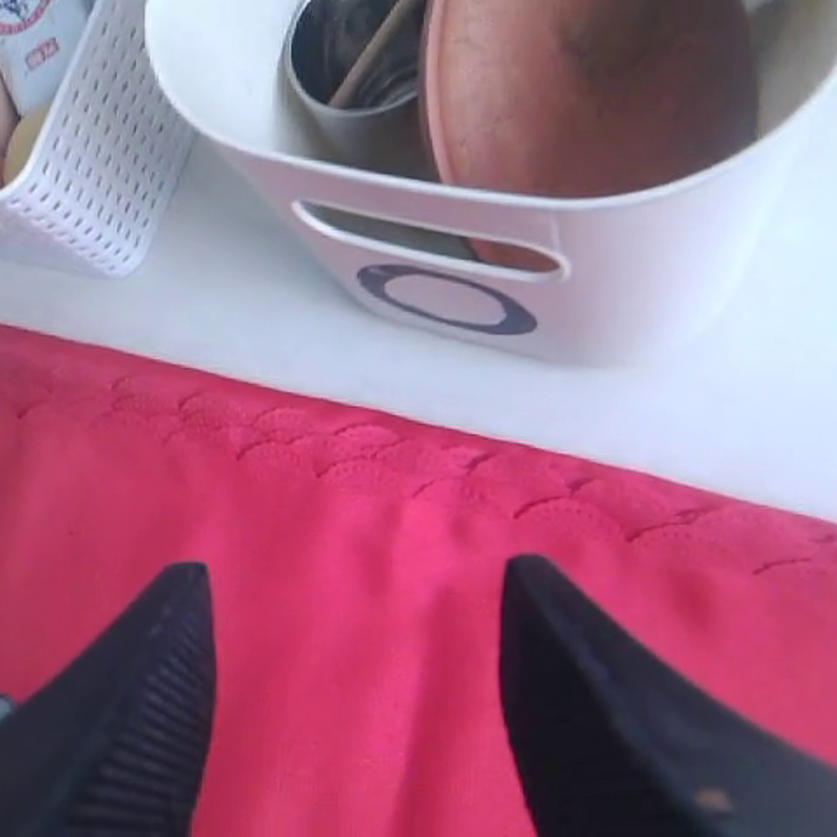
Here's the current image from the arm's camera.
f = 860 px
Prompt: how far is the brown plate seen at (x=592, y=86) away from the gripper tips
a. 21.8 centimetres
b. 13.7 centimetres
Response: a

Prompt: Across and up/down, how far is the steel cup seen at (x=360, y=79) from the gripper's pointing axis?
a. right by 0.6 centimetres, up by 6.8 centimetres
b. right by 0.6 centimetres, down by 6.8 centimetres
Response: a

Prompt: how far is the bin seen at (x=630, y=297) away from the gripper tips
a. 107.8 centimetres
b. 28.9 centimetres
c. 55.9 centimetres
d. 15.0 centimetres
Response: d

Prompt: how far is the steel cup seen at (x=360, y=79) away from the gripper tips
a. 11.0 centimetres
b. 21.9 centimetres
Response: b

